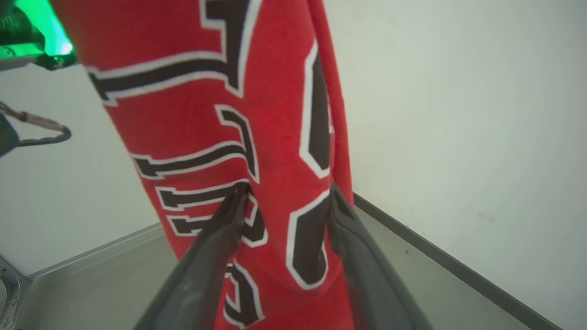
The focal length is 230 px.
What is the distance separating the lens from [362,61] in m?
0.644

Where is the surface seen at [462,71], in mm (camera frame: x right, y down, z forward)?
(332, -219, 442)

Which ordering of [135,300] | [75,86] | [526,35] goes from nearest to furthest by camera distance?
[526,35] → [75,86] → [135,300]

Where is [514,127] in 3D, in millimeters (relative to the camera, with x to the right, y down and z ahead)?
(398, -98, 399)

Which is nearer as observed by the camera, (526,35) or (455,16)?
(526,35)

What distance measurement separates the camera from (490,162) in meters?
0.453

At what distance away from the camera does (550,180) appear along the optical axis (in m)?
0.377

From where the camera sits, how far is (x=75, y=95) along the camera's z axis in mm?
512

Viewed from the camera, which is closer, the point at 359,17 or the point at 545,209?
the point at 545,209

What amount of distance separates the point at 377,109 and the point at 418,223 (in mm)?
355

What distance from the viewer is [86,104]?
533 millimetres

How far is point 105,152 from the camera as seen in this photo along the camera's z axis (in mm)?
622

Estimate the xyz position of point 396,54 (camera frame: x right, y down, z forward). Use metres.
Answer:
(0.246, -0.310, 0.550)

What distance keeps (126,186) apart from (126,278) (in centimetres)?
28.7

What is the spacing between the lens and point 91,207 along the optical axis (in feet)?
2.243

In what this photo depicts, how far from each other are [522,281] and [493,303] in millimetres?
103

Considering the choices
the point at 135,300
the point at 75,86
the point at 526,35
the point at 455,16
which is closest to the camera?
the point at 526,35

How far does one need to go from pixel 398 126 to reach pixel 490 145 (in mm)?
217

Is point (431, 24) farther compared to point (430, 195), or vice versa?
point (430, 195)

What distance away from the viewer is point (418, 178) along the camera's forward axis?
609 millimetres

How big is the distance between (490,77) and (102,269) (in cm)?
115.9

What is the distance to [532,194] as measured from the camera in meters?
0.406

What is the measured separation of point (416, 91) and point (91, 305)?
1.043 m
